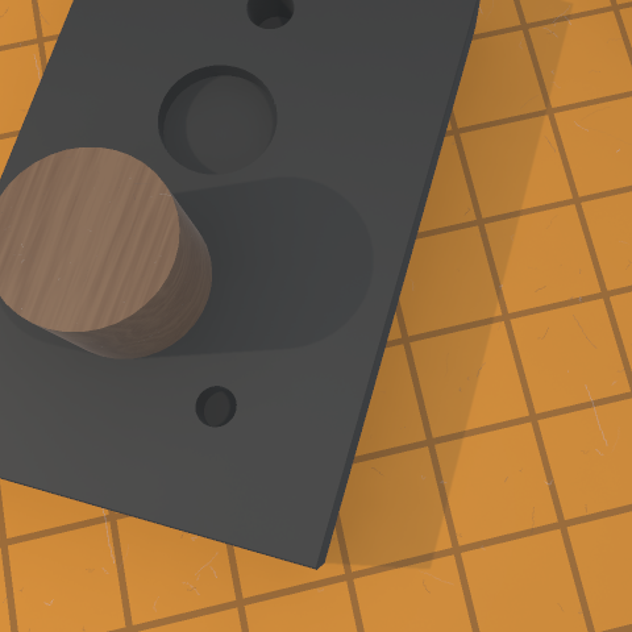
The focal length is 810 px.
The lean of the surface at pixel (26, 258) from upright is 90 degrees.
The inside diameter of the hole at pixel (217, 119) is 3.9cm.
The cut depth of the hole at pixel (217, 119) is 0.7cm.
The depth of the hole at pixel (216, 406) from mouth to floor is 1.2cm.
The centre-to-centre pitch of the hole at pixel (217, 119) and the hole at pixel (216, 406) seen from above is 9.5cm.
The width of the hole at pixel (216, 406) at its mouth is 1.3cm.
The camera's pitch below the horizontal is 76 degrees.
